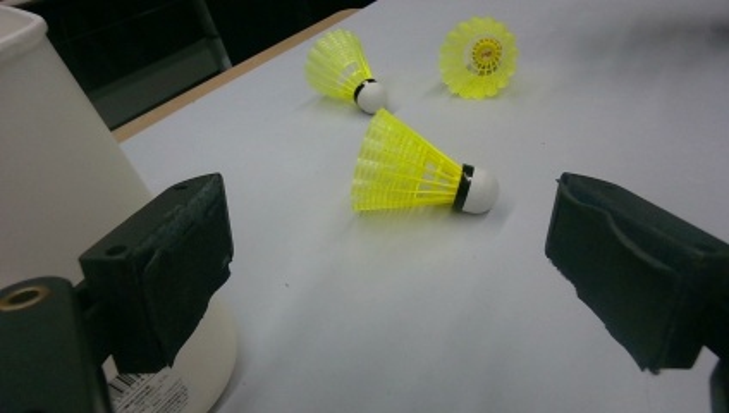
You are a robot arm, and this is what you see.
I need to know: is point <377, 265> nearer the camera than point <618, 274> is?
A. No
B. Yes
A
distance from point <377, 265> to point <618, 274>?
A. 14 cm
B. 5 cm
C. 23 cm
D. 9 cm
A
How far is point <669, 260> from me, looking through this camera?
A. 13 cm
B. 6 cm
B
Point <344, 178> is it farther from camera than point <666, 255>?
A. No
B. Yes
B
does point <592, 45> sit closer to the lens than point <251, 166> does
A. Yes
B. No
B
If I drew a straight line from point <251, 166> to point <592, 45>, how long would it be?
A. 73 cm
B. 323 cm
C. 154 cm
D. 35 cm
D
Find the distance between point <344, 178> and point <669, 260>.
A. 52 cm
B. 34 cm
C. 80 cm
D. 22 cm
D
